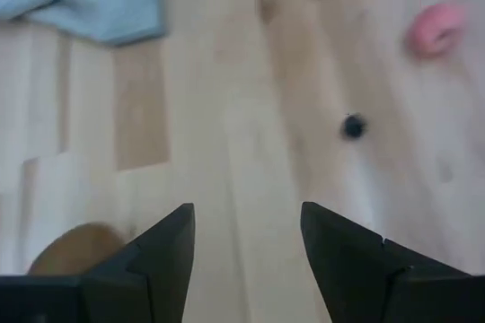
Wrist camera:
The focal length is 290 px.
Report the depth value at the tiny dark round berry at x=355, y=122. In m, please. 0.196 m
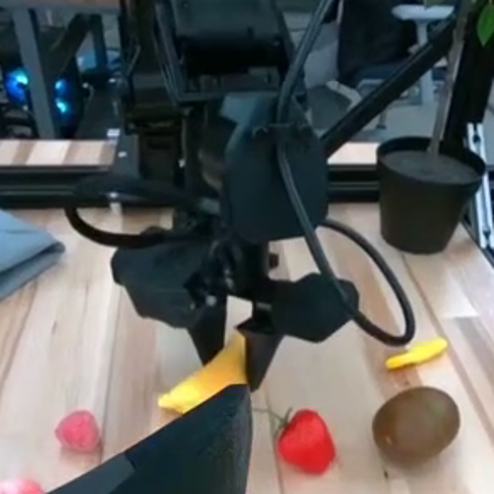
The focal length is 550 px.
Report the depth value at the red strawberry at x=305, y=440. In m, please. 0.380 m
